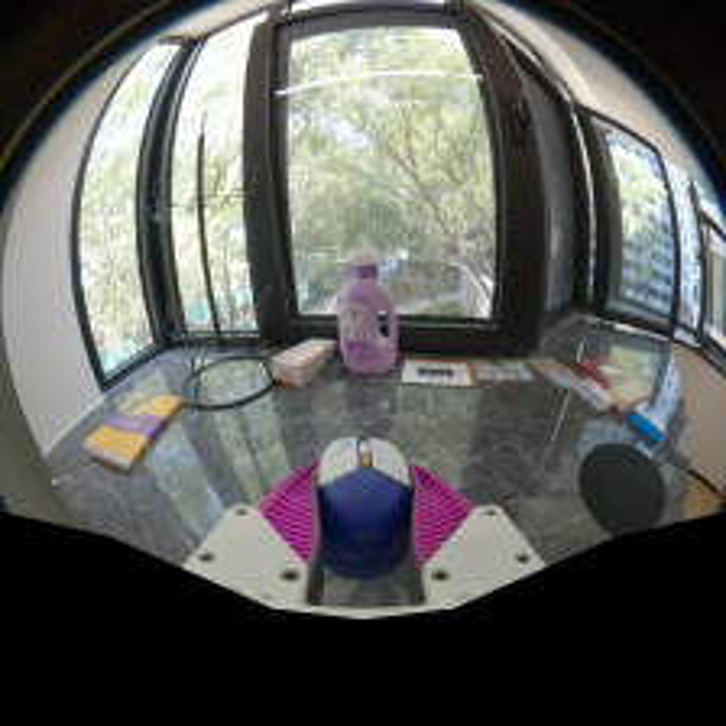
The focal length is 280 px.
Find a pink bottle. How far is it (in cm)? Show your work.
Position in the image: (364, 296)
Opposite edges: (367, 247), (367, 371)
Size in the image = 371 − 247 = 124 px
Real size ≈ 26.6 cm
Depth = focal length × real size ÷ size in the image = 280 × 26.6 ÷ 124 = 60.1 cm
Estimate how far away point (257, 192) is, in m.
0.586
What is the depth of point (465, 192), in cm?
55.8
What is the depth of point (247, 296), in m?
0.764
